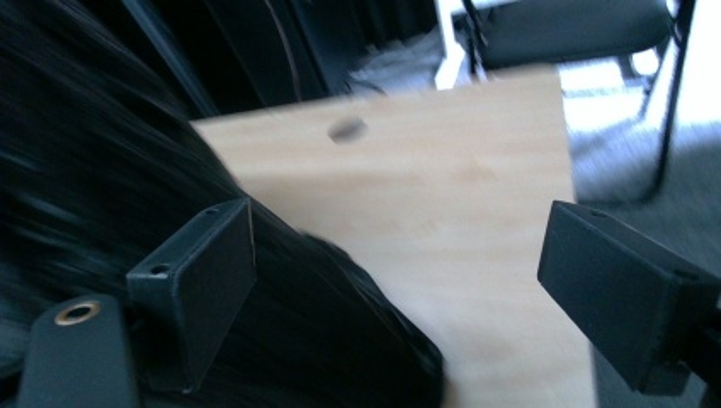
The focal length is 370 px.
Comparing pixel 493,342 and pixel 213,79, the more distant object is pixel 213,79.
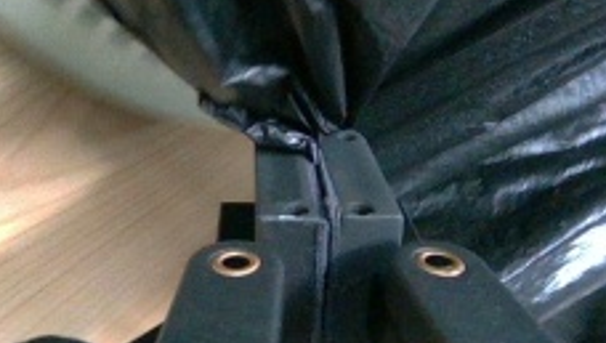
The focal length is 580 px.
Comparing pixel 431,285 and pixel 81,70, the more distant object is pixel 81,70.
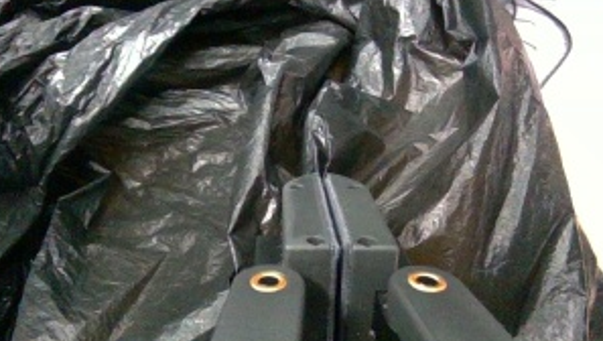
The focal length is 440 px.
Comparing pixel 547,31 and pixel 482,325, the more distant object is pixel 547,31.
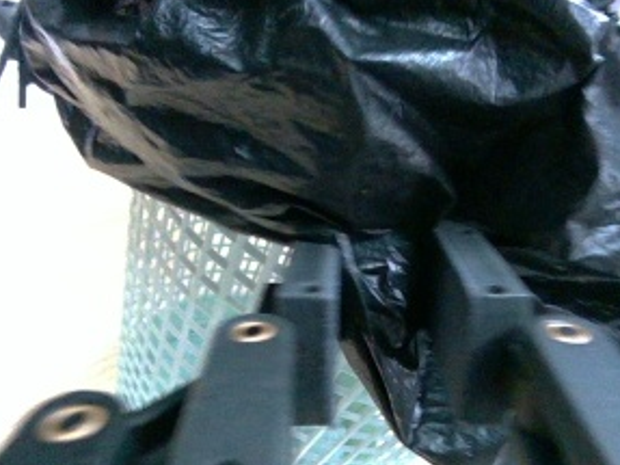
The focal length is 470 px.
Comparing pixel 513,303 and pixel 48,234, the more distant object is pixel 48,234.
